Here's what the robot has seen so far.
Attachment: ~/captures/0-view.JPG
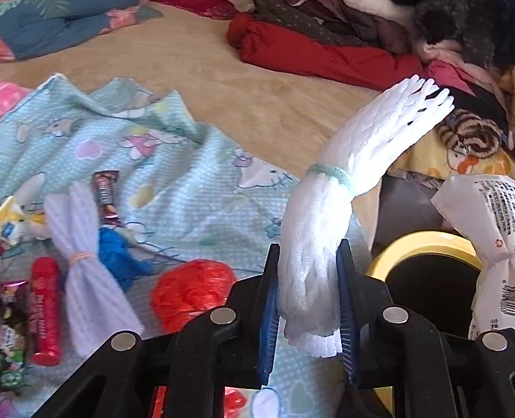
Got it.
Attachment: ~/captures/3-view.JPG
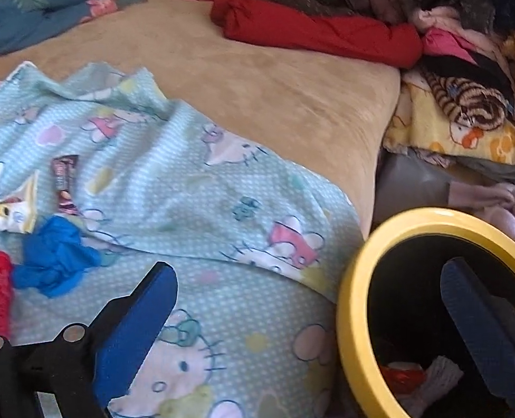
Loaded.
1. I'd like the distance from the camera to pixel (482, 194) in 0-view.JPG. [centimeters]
18.4
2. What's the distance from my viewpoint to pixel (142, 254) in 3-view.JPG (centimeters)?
26.9
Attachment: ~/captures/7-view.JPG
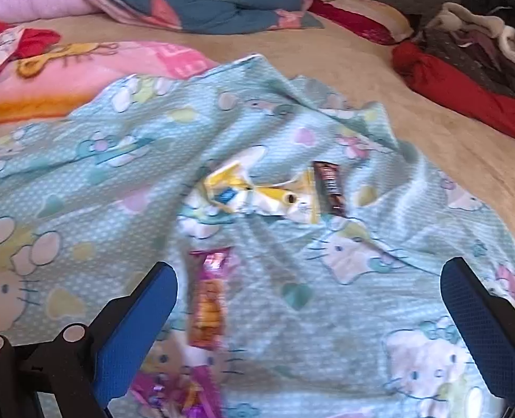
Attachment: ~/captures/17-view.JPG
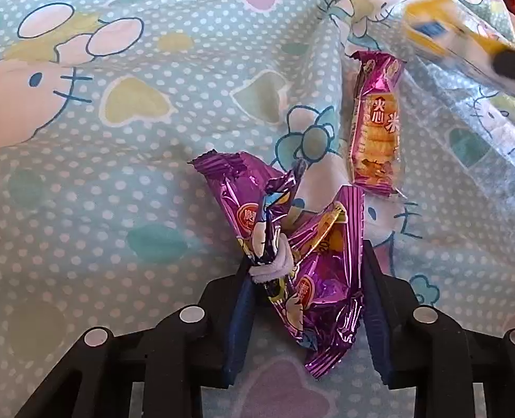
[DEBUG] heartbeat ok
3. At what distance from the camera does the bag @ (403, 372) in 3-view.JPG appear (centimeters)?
36.6
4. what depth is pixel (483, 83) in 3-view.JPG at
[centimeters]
61.6
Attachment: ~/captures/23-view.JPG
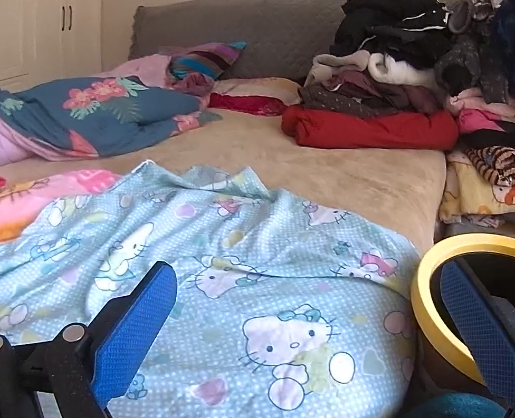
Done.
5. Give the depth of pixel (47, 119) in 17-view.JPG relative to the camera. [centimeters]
11.6
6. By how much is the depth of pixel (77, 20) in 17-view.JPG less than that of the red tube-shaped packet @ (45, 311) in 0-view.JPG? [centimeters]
6.6
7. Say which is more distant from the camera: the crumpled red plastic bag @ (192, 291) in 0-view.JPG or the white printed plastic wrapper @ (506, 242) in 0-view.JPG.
crumpled red plastic bag
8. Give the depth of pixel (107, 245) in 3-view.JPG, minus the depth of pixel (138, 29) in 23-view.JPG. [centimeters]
-175.7
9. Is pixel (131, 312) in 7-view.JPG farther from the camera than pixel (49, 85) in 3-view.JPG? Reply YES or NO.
NO
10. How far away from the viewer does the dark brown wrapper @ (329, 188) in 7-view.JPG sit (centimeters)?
33.9
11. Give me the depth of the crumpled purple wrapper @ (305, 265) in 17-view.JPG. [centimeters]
9.7
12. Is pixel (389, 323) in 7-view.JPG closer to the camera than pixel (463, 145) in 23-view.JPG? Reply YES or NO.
YES
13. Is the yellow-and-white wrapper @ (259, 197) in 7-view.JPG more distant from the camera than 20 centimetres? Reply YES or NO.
YES
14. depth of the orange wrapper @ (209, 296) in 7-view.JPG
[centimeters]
23.3
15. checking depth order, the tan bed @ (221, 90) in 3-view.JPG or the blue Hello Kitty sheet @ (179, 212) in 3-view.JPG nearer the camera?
blue Hello Kitty sheet
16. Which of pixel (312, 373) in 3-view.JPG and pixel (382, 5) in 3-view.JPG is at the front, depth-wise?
pixel (312, 373) in 3-view.JPG
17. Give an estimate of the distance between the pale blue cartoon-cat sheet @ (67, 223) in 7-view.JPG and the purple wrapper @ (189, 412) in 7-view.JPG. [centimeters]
18.6
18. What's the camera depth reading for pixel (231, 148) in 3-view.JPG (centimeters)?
35.2
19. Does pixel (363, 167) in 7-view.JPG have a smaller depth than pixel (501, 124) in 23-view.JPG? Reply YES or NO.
YES
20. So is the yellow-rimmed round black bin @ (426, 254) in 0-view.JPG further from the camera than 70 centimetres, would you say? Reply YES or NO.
NO
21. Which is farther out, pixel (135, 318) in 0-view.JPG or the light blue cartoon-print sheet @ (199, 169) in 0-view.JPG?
light blue cartoon-print sheet @ (199, 169) in 0-view.JPG
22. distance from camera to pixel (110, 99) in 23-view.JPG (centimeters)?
91.4
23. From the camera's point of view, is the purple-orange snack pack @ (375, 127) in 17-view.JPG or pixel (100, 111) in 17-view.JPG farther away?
purple-orange snack pack @ (375, 127) in 17-view.JPG
